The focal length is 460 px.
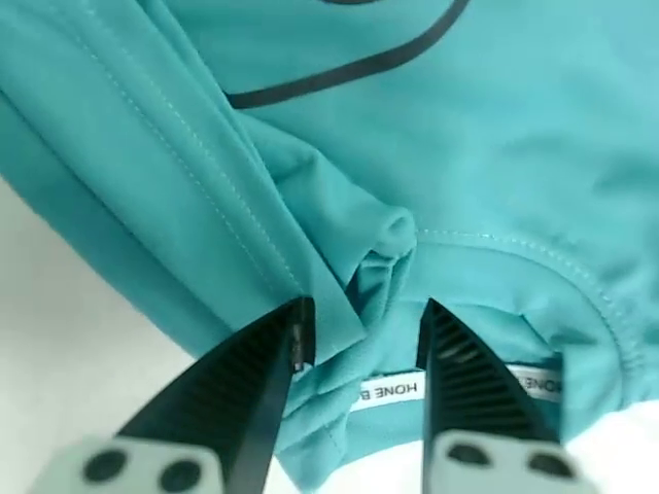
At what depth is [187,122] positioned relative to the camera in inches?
4.69

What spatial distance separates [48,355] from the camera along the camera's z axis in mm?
148

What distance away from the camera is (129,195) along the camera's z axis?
123 millimetres

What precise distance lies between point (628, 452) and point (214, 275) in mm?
153

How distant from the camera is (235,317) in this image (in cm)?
13.6

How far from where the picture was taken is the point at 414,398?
0.496ft

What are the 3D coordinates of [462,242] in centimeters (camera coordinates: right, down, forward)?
(3.6, -0.1, 13.6)

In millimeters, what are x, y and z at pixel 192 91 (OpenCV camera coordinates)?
(-37, -39, 117)

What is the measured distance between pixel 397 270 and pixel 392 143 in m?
0.04

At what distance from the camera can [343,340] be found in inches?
5.29

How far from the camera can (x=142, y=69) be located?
4.51 inches

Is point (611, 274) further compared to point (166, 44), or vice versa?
point (611, 274)

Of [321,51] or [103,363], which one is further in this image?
[103,363]

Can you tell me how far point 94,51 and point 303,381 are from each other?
0.345 ft

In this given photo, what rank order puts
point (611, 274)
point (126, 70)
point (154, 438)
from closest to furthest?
1. point (154, 438)
2. point (126, 70)
3. point (611, 274)

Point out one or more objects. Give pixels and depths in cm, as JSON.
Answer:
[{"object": "sewn label", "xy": [390, 388], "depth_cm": 15.0}]

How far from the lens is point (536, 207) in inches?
5.39

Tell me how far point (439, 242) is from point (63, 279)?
11.3cm
